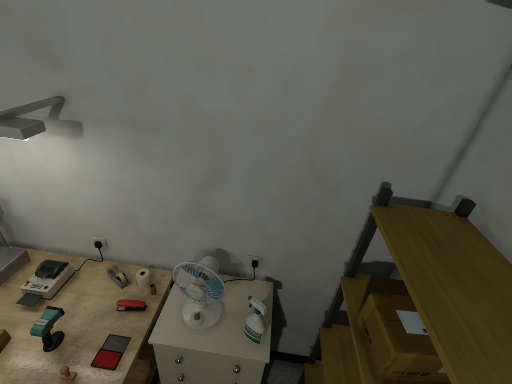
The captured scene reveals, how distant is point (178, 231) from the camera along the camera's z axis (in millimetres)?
1460

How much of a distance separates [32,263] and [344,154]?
1.88 meters

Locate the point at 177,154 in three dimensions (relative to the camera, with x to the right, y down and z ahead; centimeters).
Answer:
(-36.7, -17.5, 120.5)

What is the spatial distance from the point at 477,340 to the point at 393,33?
915mm

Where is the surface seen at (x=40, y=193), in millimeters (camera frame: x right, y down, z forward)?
(-1182, 8, 1415)

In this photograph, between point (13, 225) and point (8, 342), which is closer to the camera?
point (8, 342)

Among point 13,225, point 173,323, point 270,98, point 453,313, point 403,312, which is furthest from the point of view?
point 13,225

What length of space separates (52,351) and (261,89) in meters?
1.48

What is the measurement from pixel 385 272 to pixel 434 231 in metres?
0.72

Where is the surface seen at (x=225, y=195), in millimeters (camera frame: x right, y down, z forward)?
(-154, 18, 1299)

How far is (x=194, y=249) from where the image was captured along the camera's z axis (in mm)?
1523

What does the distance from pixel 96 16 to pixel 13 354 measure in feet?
4.81

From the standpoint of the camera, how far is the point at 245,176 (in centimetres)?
123.0

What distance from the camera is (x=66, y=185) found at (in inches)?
53.85

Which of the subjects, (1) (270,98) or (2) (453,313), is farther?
(1) (270,98)

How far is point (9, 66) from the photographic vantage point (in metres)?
1.07

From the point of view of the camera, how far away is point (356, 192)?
1215 millimetres

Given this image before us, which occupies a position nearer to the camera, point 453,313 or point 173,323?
point 453,313

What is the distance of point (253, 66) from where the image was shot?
97.7cm

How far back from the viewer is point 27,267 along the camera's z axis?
5.021 feet

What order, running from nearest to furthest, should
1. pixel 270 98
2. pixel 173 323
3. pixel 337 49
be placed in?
1. pixel 337 49
2. pixel 270 98
3. pixel 173 323

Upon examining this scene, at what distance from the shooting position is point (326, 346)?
127.4cm

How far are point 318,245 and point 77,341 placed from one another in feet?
4.17
